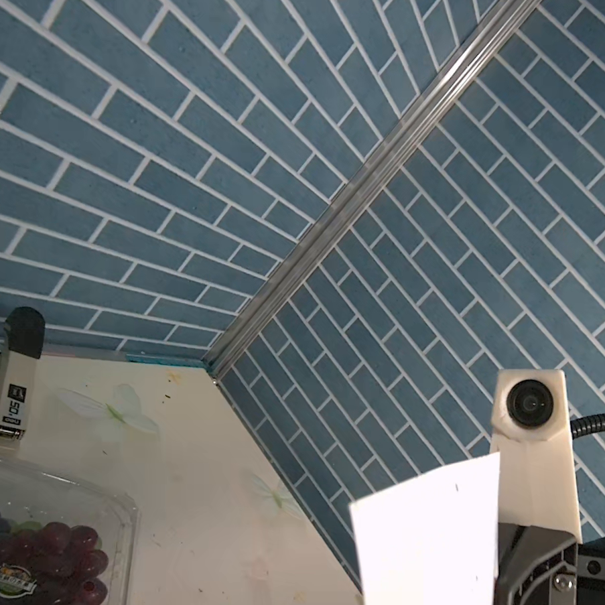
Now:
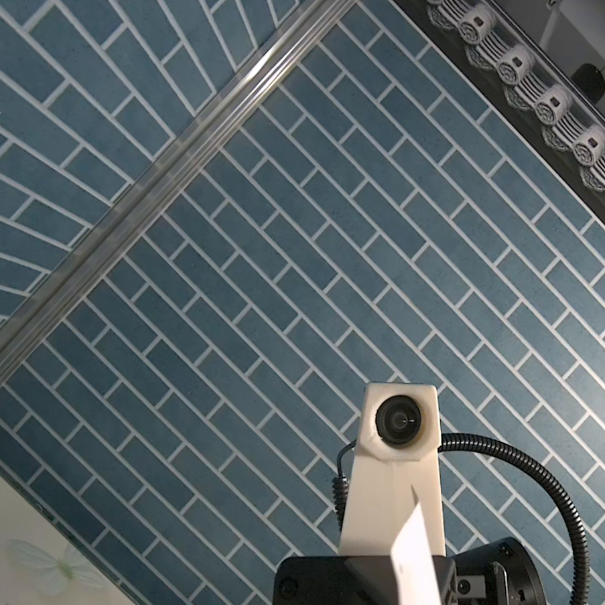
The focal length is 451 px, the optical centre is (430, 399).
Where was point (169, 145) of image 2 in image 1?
[377, 147]
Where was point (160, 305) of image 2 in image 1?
[359, 288]
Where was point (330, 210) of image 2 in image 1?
[513, 196]
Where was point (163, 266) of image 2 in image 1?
[364, 255]
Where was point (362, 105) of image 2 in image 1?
[555, 87]
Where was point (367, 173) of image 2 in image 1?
[554, 155]
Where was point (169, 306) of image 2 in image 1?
[366, 289]
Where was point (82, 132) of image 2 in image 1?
[315, 142]
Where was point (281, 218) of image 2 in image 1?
[467, 206]
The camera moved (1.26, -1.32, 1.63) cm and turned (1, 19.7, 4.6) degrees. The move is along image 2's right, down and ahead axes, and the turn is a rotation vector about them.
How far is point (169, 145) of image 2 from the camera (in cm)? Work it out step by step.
In image 1: (377, 147)
Lens distortion: small, but non-square pixels can throw off triangulation
Depth: about 63.4 cm
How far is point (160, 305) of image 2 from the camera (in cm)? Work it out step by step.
In image 1: (359, 288)
Lens distortion: small, but non-square pixels can throw off triangulation
Depth: about 66.1 cm
